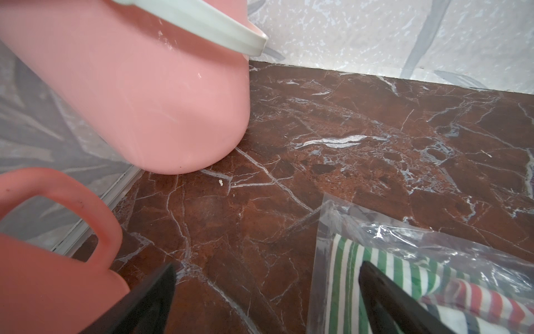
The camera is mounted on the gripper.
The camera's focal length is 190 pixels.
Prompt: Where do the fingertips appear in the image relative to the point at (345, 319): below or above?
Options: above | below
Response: above

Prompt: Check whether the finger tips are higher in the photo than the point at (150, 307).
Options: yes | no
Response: yes

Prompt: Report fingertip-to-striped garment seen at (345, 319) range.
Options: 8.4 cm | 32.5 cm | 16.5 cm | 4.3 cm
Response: 8.4 cm

